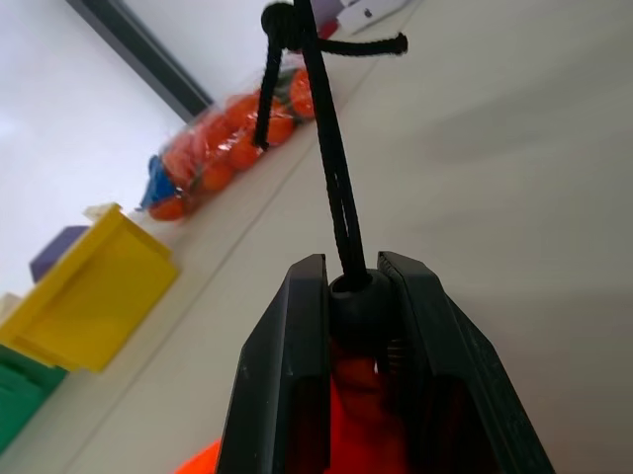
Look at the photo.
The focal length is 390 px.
Which is farther from the spot the photo was taken from, the point at x=297, y=118 or the point at x=159, y=42? Format: JSON
=> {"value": "point at x=159, y=42"}
Is the point at x=109, y=323 set back farther from the camera than the point at x=325, y=100? Format: JSON
=> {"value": true}
i need the depth for the point at x=48, y=277
I need it in cm. Format: JSON
=> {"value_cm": 27.7}
Tell me the distance from the camera to the point at x=192, y=88. I need it in cm. Format: JSON
=> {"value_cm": 89.3}
what depth is the point at x=91, y=24 at
I need it in cm. Format: JSON
=> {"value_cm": 81.1}
I'm wondering how far the point at x=109, y=323 is from the point at x=297, y=118. I need it in cm. Format: JSON
=> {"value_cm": 23.9}
Measure the straight-line distance from the point at x=91, y=24 to the point at x=192, y=88. I need it in cm. Format: JSON
=> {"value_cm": 23.1}
